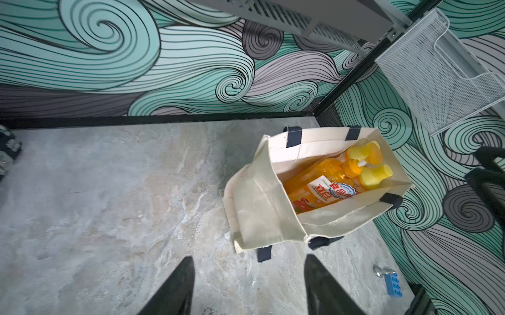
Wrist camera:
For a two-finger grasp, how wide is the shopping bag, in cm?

17.9 cm

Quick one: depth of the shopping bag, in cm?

30.3 cm

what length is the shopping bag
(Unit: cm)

41.0 cm

